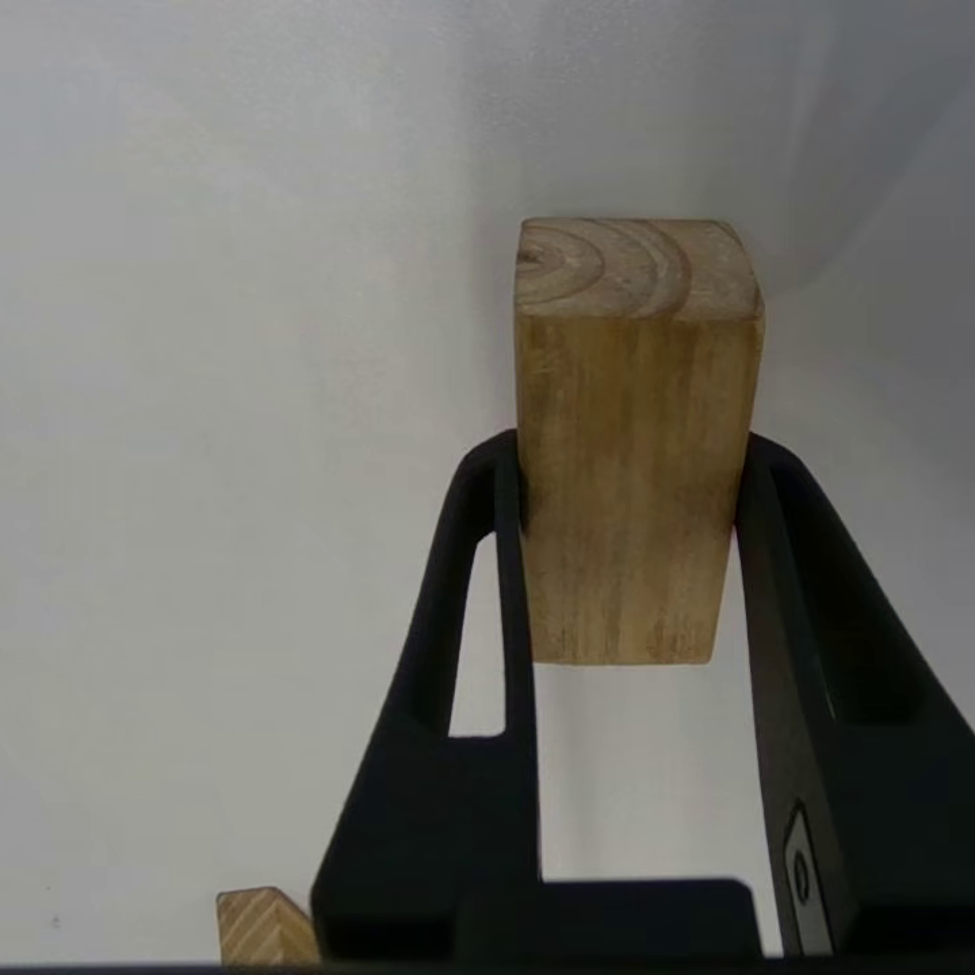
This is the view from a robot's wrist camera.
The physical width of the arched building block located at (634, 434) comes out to 0.028 m.
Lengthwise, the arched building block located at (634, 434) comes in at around 0.064 m.
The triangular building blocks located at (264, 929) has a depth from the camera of 0.269 m.
